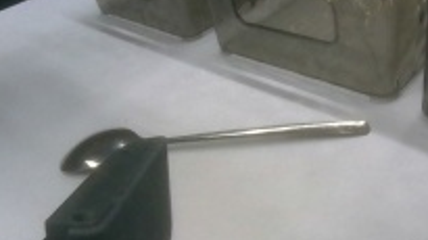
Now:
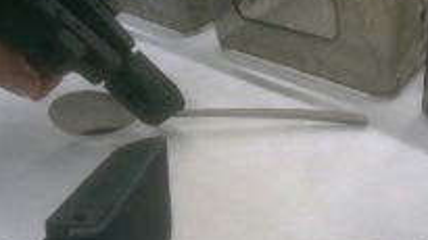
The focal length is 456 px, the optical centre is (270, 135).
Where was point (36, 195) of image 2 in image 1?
[40, 201]
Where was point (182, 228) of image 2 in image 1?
[185, 232]
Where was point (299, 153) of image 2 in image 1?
[300, 156]
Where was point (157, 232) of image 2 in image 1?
on the gripper
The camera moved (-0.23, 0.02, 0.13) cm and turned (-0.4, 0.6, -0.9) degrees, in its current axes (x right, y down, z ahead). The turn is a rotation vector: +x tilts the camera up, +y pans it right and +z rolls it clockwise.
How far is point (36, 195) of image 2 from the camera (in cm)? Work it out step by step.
In image 1: (40, 201)
Lens distortion: small
Without the rotation = (40, 201) rotated by (0.4, -0.6, 0.9) degrees = (33, 194)
Parallax in x = 33 - 36 = -3 px, too small to triangulate
Estimated depth ≈ 25.0 cm
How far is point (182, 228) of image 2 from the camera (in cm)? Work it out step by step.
In image 1: (185, 232)
Lens distortion: small
Without the rotation = (185, 232) rotated by (0.4, -0.6, 0.9) degrees = (179, 227)
Parallax in x = 179 - 182 = -3 px, too small to triangulate
Estimated depth ≈ 21.7 cm
